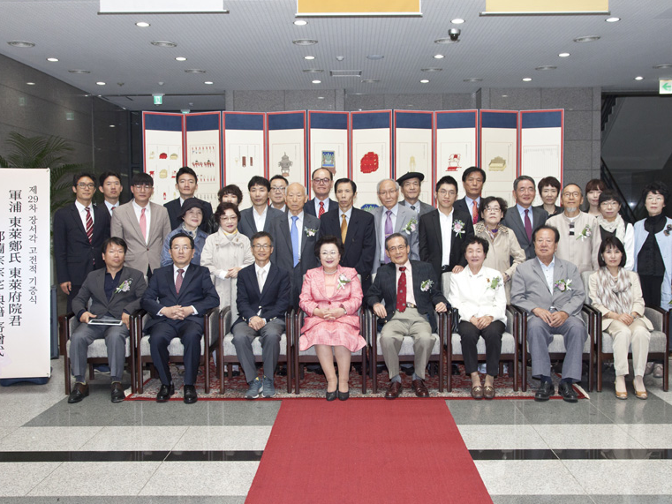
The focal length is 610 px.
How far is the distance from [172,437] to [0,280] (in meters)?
2.21

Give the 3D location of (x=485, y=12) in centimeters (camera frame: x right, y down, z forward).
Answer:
(116, -187, 472)

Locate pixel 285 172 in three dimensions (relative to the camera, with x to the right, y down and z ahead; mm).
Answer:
(-654, -1037, 8005)

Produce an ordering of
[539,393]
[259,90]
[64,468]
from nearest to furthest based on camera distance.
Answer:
[64,468] → [539,393] → [259,90]

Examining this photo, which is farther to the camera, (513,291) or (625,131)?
(625,131)

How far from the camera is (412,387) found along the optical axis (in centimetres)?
491

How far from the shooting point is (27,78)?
911 cm

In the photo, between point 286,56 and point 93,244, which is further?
point 286,56

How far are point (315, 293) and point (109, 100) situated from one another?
8.51m

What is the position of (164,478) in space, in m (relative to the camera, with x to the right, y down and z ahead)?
(-0.92, 1.22, 3.35)

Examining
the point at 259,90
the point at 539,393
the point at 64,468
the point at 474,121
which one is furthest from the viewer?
the point at 259,90

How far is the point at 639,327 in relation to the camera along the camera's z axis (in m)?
4.68

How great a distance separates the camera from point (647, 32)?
735cm

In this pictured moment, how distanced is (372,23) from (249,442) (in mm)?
5136

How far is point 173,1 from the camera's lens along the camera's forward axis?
4.81 meters

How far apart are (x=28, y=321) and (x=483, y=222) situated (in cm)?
391

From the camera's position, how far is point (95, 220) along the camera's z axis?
18.6 feet

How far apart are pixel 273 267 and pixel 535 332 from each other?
2.15 m

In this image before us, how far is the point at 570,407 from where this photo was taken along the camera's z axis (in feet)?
14.7

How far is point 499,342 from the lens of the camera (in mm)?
4694

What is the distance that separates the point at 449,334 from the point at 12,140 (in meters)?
6.87

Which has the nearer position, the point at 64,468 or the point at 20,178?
the point at 64,468

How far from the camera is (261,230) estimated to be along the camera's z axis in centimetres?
572
